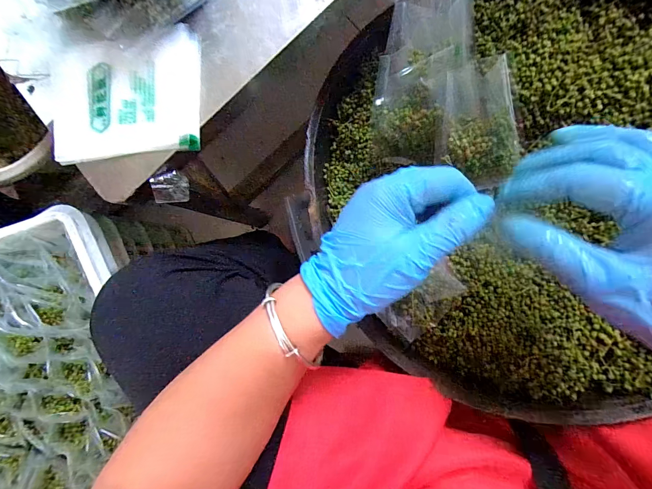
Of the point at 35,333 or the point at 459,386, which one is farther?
the point at 35,333

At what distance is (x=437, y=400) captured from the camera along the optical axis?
0.31 meters

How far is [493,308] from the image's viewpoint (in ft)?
1.10

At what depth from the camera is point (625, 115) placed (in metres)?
0.30

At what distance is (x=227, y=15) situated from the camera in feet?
0.96

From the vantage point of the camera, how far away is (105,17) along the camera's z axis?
28.5cm

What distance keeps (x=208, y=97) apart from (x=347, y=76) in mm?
183

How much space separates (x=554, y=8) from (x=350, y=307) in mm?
408

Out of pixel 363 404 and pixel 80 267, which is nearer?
pixel 363 404

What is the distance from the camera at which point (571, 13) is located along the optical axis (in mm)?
347

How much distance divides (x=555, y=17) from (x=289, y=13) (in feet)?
0.95

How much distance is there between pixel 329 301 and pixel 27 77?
15.11 inches

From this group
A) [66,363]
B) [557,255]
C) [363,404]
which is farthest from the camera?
[66,363]

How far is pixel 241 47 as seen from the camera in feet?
0.96

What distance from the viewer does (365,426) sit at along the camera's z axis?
29.5cm

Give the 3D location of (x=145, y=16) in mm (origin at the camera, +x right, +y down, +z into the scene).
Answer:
(-161, -203, 281)

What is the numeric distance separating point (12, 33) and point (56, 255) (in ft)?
0.91

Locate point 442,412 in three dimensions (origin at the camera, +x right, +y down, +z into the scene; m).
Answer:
(0.113, 0.164, 0.306)

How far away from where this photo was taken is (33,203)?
61.0cm

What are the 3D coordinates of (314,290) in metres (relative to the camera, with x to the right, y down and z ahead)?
(-0.007, 0.029, 0.200)

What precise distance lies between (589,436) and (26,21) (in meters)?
0.67

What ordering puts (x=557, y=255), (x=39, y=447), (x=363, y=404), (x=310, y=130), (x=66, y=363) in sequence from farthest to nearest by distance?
(x=66, y=363), (x=39, y=447), (x=310, y=130), (x=363, y=404), (x=557, y=255)

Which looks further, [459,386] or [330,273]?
[459,386]
